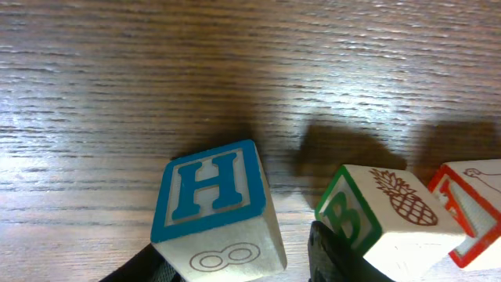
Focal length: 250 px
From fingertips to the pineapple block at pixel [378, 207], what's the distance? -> About 4.6 centimetres
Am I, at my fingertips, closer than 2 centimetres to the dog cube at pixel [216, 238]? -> No
